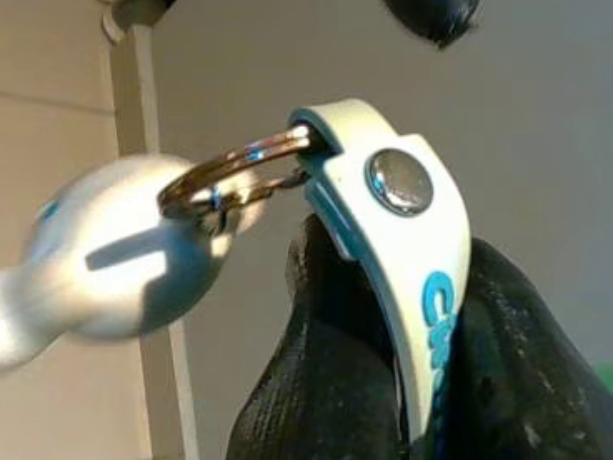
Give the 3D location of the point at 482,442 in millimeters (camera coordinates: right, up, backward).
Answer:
(16, -20, -62)

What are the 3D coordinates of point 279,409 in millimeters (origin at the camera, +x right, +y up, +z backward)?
(-2, -16, -62)

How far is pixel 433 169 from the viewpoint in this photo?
7.9cm

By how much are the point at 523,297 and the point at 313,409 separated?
27 mm

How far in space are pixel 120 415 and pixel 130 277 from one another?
918 mm

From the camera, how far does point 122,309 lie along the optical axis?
3.46 inches

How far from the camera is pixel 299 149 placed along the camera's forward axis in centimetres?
7.7

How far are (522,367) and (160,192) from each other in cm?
5.1

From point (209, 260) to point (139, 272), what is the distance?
0.034ft

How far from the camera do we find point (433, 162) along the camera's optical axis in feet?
0.265

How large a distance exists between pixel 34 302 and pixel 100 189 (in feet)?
0.056

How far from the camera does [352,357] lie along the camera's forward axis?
64 millimetres

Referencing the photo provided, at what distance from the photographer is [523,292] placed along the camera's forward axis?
73 mm

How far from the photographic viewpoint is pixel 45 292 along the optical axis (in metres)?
0.084

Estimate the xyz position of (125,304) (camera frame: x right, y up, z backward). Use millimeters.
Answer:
(-23, -9, -88)

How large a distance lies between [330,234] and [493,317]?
0.063ft

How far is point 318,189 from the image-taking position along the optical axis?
0.224 feet

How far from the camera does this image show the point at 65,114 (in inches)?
40.59
